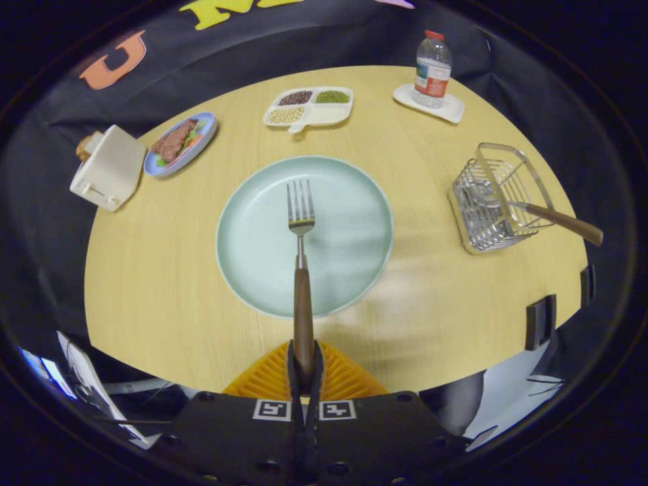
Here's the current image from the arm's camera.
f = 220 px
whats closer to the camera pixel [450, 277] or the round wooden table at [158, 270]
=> pixel [450, 277]
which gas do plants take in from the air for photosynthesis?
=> carbon dioxide
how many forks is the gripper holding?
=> the gripper is holding one fork.
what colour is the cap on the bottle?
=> the bottle cap is red.
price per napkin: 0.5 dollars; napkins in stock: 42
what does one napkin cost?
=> one napkin costs 0.5 dollars.
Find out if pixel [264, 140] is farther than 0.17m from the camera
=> yes
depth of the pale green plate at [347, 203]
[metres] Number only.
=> 0.249
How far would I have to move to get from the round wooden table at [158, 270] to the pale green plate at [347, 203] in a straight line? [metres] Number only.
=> 0.303
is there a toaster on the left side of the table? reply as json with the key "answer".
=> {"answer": "yes"}
